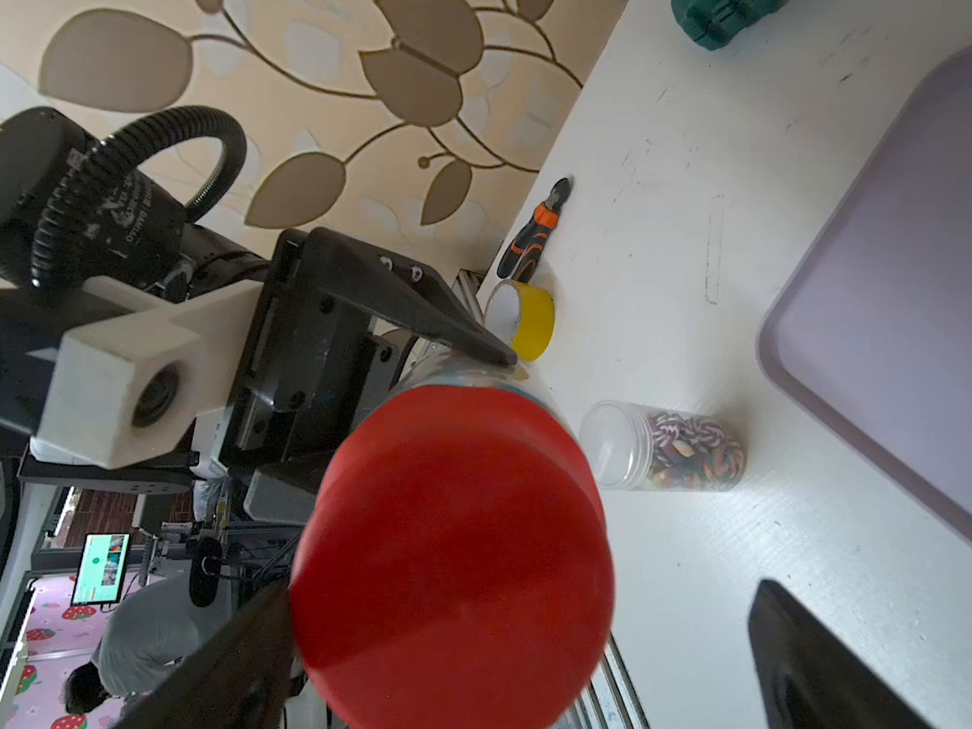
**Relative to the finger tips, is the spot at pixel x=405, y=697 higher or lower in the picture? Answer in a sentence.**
In the picture, the spot at pixel x=405, y=697 appears lower than the finger tips.

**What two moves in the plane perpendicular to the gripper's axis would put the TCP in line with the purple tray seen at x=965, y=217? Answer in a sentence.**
It's 0.253 m to the right and 0.025 m up in the gripper's frame.

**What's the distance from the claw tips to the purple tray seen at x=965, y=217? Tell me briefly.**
roughly 0.330 m

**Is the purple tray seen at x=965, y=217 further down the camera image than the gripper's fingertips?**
No.

